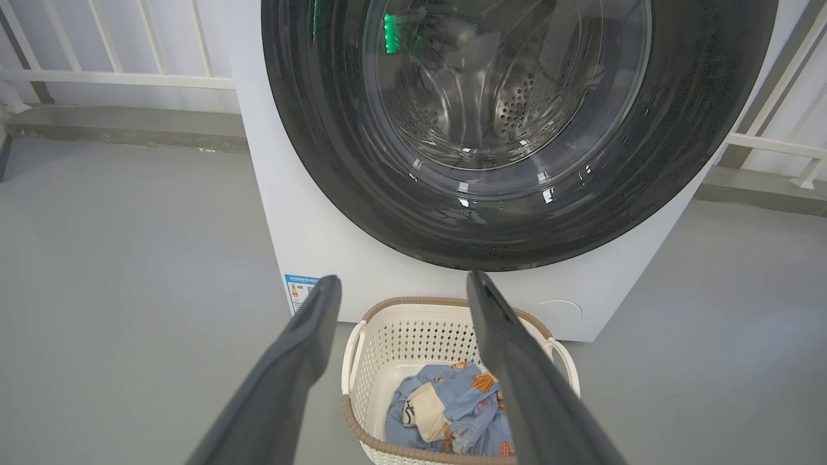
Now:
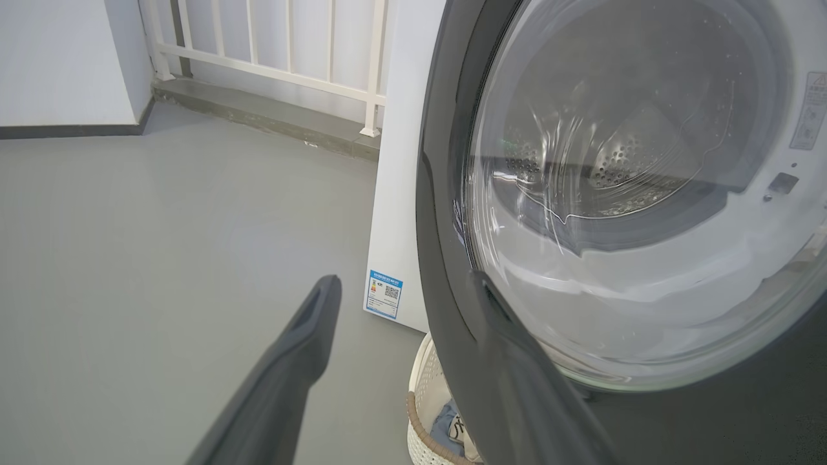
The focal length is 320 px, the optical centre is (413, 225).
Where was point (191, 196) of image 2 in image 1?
[72, 240]
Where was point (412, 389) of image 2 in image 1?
[346, 391]
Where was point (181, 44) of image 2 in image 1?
[26, 66]
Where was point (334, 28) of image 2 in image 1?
[201, 15]
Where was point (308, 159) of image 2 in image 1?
[208, 167]
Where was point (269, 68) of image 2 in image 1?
[137, 74]
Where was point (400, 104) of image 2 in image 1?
[254, 85]
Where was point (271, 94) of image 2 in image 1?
[150, 103]
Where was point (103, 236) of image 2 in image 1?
out of view
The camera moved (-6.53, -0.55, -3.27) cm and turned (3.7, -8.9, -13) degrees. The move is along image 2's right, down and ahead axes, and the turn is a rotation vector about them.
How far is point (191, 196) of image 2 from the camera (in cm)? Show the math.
Match in image 1: (72, 240)
Lens distortion: too large to triangulate
Estimated depth: about 84.3 cm
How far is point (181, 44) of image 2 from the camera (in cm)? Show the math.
Match in image 1: (26, 66)
Lens distortion: too large to triangulate
Estimated depth: about 119.3 cm
